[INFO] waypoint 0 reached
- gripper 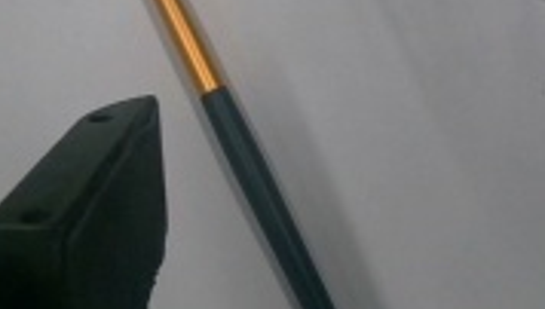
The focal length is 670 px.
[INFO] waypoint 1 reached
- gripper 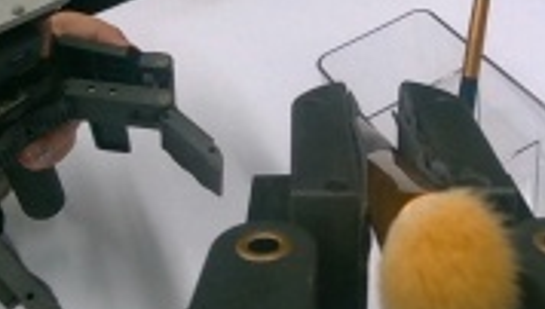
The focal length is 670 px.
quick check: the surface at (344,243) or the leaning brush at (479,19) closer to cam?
The surface at (344,243) is closer to the camera.
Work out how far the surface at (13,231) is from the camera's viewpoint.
42.5 cm, roughly.
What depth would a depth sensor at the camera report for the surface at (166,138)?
It's roughly 30.5 cm from the lens.
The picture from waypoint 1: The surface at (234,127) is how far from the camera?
Close to 43.7 cm.
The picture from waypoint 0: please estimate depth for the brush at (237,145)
About 16.6 cm.
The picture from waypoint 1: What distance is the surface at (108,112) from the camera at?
It's 30.5 cm away.
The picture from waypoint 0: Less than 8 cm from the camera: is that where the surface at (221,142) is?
No
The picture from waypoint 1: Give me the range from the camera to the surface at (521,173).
Looks like 27.4 cm.
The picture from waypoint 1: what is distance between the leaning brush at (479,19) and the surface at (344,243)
Just about 21.5 cm.
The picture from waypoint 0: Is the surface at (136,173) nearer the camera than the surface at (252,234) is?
Yes
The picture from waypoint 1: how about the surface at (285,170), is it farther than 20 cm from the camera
Yes
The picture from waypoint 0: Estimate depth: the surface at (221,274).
It's about 16.7 cm away.
